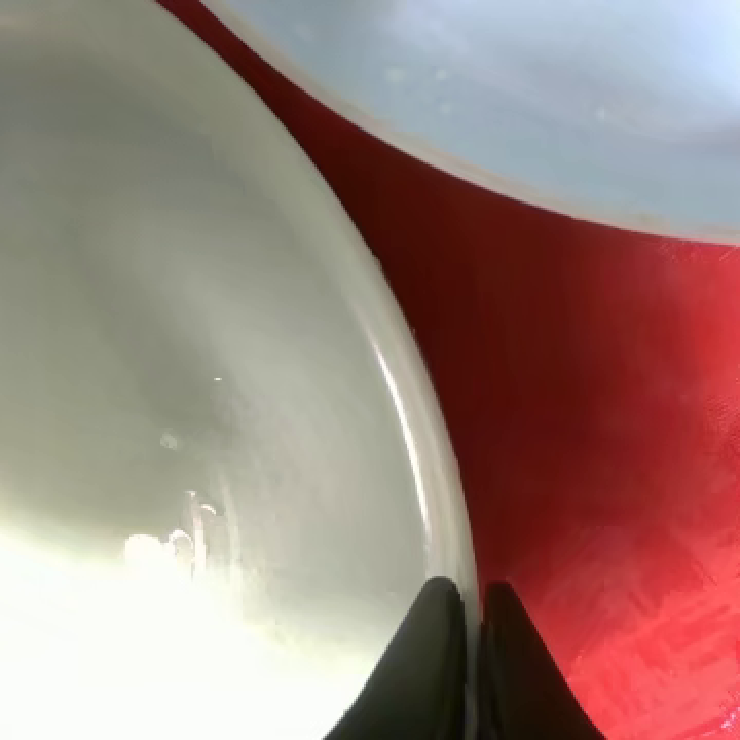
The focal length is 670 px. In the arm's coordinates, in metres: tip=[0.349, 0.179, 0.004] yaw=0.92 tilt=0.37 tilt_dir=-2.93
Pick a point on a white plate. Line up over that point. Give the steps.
White plate: pixel (140, 523)
Spot straight below the gripper: (482, 581)
Error right in the image ≈ -0.063 m
Error up in the image ≈ 0.002 m
Image right, in the arm's axes = (cos(yaw), sin(yaw)) = (cos(0.92), sin(0.92)) = (0.606, 0.796)
Image up, in the arm's axes = (-sin(yaw), cos(yaw)) = (-0.796, 0.606)
Move = error right × image right + error up × image up = -0.063 × (0.606, 0.796) + 0.002 × (-0.796, 0.606) = (-0.040, -0.049) m
New position = tip + move = (0.349, 0.179) + (-0.040, -0.049) = (0.309, 0.130) m
Length of the move = √((-0.040)² + (-0.049)²) = 0.063 m
Lined up already (within 0.02 m)? 0.063 ≥ 0.02, so no
